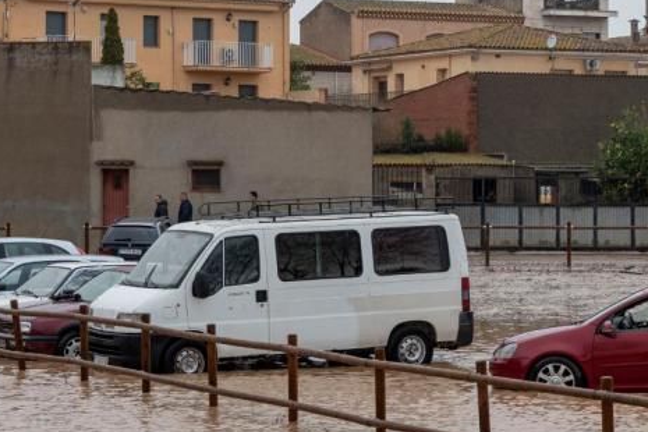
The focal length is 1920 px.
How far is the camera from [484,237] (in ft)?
151

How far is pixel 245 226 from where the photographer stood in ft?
72.9

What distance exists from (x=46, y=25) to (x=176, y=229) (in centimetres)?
4829

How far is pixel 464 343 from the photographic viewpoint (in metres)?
23.2

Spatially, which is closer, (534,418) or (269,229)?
(534,418)

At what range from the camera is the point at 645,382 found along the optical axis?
19827 millimetres

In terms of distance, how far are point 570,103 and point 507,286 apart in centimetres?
2820

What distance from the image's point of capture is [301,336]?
884 inches

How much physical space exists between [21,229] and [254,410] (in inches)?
1122

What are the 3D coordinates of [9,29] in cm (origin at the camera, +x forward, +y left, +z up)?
(6975, 1135, 672)

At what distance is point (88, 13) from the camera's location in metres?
70.8

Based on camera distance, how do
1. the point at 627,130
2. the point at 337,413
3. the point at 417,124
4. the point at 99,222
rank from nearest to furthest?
the point at 337,413, the point at 99,222, the point at 627,130, the point at 417,124

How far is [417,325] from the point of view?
900 inches

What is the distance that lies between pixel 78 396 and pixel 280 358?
3.79m

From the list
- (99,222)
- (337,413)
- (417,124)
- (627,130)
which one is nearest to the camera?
(337,413)

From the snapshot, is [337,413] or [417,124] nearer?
[337,413]

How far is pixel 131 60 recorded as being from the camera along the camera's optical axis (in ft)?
233

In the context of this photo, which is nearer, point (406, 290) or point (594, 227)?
point (406, 290)

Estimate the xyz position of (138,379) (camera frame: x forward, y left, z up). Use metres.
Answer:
(21.87, 2.10, -1.86)

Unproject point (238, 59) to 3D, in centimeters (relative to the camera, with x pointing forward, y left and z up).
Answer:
(7302, 322, 596)

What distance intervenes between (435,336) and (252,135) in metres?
26.6

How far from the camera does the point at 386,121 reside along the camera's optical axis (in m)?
69.5

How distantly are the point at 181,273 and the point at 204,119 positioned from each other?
87.0 feet
